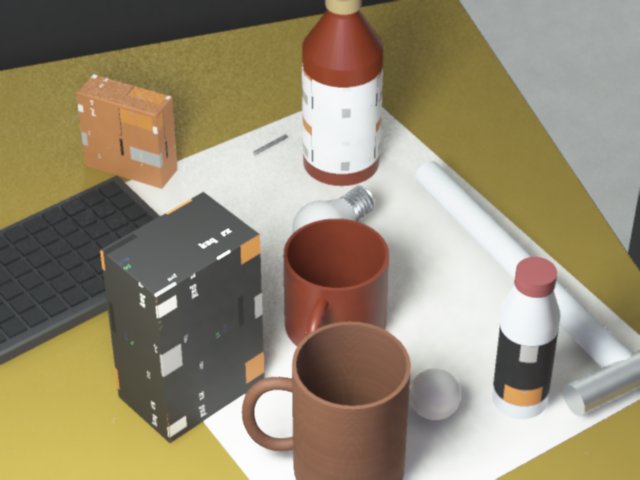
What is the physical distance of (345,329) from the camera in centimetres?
114.6

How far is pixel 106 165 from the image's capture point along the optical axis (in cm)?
143.4

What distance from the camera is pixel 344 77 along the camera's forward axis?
134.5 centimetres

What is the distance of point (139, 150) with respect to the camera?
1403mm

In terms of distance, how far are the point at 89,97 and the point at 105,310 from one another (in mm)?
200

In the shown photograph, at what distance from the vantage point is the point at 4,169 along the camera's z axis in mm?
1445

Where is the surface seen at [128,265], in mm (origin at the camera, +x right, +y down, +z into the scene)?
(-135, 18, 1121)

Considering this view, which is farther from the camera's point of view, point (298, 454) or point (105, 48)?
point (105, 48)

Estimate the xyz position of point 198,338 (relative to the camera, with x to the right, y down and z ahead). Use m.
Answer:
(-0.088, 0.072, 1.160)

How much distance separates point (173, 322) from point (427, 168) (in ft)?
1.19

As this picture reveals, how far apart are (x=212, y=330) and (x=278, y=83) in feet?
1.43

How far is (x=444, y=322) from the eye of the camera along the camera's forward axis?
1.30 metres

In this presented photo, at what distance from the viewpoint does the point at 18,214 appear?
55.11 inches

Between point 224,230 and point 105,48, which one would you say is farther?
point 105,48

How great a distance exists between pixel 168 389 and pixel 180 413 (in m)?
0.03

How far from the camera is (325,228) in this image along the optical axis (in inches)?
50.47

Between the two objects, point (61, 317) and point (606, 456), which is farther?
point (61, 317)
